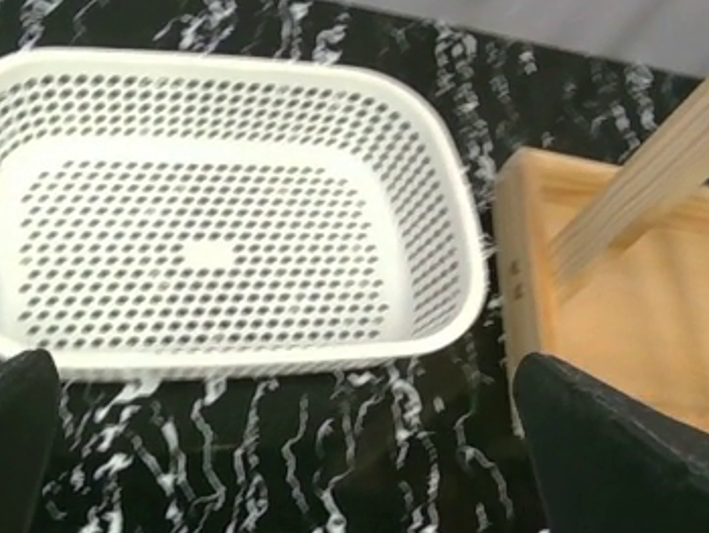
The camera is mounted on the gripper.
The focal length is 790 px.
Question: What's the depth of the spot at (416, 187) in this frame? Roughly is fine. Say it as you would aloud.
Answer: six hundred twenty-six millimetres

Question: I want to know how far the spot at (416, 187) is from the spot at (67, 361). Roughly is fine. Say it as you would aloud.
Answer: three hundred seven millimetres

Question: Does the gap between the lens and the spot at (77, 337) exceed 200 millimetres?
Answer: yes

Question: Camera-to-spot at (645, 33) range? Roughly is fine. Say it as you would aloud.
Answer: eight hundred thirty-four millimetres

Question: How much distance separates the camera from the spot at (631, 134)? Roughly is fine. Say it as you would aloud.
Answer: eight hundred ten millimetres

Question: what is distance of the spot at (67, 361) to the camera
Roughly is fine. Say it as you would aloud.
Answer: four hundred thirty-four millimetres

